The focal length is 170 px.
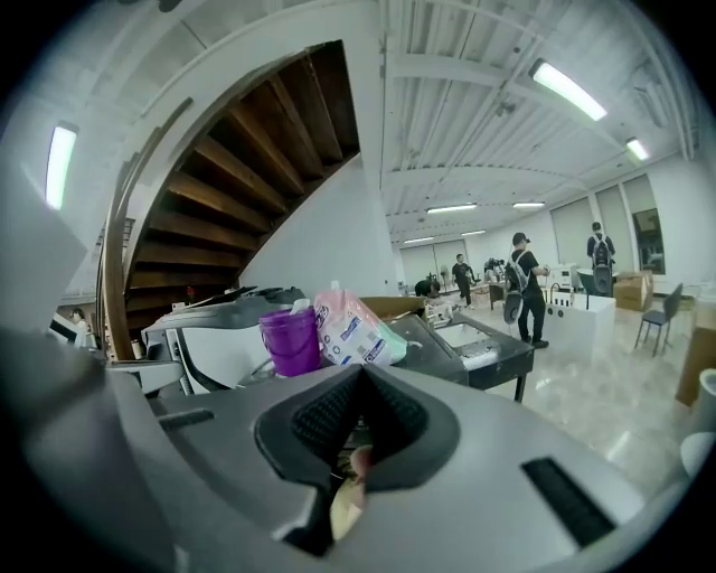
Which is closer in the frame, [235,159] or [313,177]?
[235,159]

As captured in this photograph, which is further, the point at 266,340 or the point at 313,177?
the point at 313,177

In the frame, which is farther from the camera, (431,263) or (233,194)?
(431,263)

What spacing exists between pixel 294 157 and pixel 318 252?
0.943 m

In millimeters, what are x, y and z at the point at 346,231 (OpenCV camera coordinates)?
(-188, -545, 1730)

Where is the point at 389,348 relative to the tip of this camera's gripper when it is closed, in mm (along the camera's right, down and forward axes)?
(69, 107, 282)

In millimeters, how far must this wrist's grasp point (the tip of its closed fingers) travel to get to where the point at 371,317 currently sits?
316

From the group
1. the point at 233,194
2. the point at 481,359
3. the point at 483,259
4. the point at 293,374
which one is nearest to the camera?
the point at 293,374

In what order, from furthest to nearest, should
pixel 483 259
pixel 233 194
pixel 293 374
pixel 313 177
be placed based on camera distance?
pixel 483 259 → pixel 313 177 → pixel 233 194 → pixel 293 374

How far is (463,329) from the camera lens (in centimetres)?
122.6

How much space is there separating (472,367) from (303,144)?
1.883 meters

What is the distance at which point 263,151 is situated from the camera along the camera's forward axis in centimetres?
90.1

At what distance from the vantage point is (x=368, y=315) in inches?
16.45

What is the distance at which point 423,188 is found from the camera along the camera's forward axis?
2.825 metres

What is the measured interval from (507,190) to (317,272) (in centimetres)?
431.2

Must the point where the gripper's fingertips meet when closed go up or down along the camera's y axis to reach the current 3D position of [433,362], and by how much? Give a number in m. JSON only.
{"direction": "down", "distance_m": 0.137}

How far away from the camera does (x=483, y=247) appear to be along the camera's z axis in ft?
14.521

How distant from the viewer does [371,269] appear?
1761 mm

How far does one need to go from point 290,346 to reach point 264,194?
141.4cm

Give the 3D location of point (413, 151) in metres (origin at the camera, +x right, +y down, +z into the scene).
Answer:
(0.637, -1.693, 1.808)

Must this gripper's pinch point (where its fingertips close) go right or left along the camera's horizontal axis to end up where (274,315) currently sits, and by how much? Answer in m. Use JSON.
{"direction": "left", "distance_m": 0.255}

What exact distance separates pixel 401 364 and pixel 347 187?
1.836 m

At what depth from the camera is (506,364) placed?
0.636 meters

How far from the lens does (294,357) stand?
39.5cm

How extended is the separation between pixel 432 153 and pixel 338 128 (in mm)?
1341

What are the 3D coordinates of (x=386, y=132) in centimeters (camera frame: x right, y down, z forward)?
(20.6, -137.5, 123.4)

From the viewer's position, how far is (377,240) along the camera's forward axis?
1749 mm
